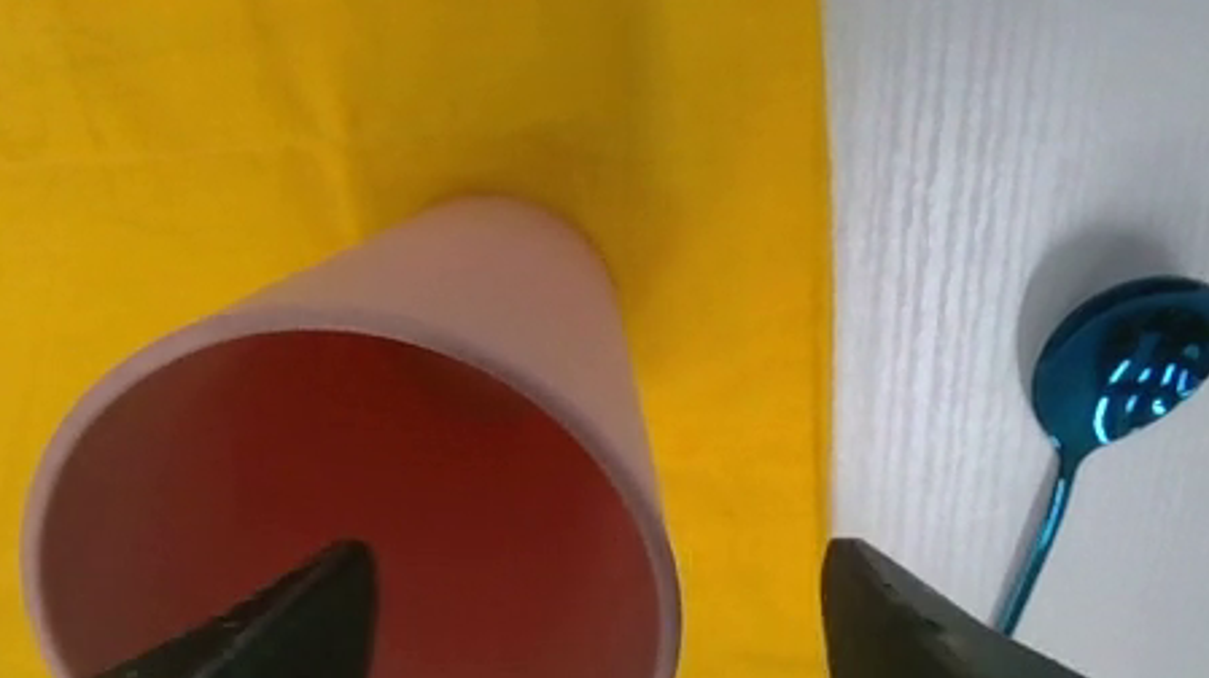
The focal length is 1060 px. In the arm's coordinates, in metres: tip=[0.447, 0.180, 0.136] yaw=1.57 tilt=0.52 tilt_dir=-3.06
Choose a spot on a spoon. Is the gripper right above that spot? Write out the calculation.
Spoon: at (1134, 353)
Going straight down, the gripper lands at: (625, 335)
Gap right in the image ~ 0.110 m
Gap up in the image ~ 0.004 m
Image right, in the arm's axes = (cos(yaw), sin(yaw)) = (cos(1.57), sin(1.57)) = (0.001, 1.000)
Image up, in the arm's axes = (-sin(yaw), cos(yaw)) = (-1.000, 0.001)
Move = gap right * image right + gap up * image up = 0.110 * (0.001, 1.000) + 0.004 * (-1.000, 0.001) = (-0.004, 0.110) m
Target = tip + move = (0.447, 0.180) + (-0.004, 0.110) = (0.443, 0.290) m
Length of the move = sqrt((-0.004)**2 + 0.110**2) = 0.110 m
Lined up (within 0.02 m)? 0.110 >= 0.02, so no
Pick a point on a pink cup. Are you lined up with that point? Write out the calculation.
Pink cup: at (421, 399)
Going straight down, the gripper lands at: (625, 335)
Gap right in the image ~ -0.049 m
Gap up in the image ~ -0.016 m
Image right, in the arm's axes = (cos(yaw), sin(yaw)) = (cos(1.57), sin(1.57)) = (0.001, 1.000)
Image up, in the arm's axes = (-sin(yaw), cos(yaw)) = (-1.000, 0.001)
Move = gap right * image right + gap up * image up = -0.049 * (0.001, 1.000) + (-0.016) * (-1.000, 0.001) = (0.016, -0.049) m
Target = tip + move = (0.447, 0.180) + (0.016, -0.049) = (0.463, 0.131) m
Length of the move = sqrt(0.016**2 + (-0.049)**2) = 0.052 m
Lined up (within 0.02 m)? 0.052 >= 0.02, so no
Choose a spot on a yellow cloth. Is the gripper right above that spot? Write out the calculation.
Yellow cloth: at (39, 152)
Going straight down, the gripper lands at: (625, 335)
Gap right in the image ~ -0.135 m
Gap up in the image ~ 0.042 m
Image right, in the arm's axes = (cos(yaw), sin(yaw)) = (cos(1.57), sin(1.57)) = (0.001, 1.000)
Image up, in the arm's axes = (-sin(yaw), cos(yaw)) = (-1.000, 0.001)
Move = gap right * image right + gap up * image up = -0.135 * (0.001, 1.000) + 0.042 * (-1.000, 0.001) = (-0.042, -0.135) m
Target = tip + move = (0.447, 0.180) + (-0.042, -0.135) = (0.405, 0.045) m
Length of the move = sqrt((-0.042)**2 + (-0.135)**2) = 0.141 m
Lined up (within 0.02 m)? 0.141 >= 0.02, so no
